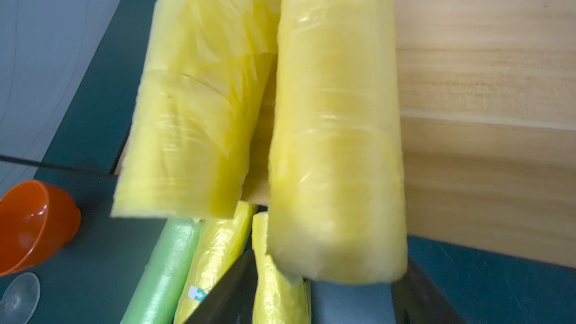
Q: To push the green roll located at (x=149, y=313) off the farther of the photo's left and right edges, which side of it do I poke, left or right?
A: left
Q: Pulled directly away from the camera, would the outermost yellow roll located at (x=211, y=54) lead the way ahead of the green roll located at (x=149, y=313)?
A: no
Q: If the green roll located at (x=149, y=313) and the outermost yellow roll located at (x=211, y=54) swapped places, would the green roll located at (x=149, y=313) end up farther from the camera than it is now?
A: no
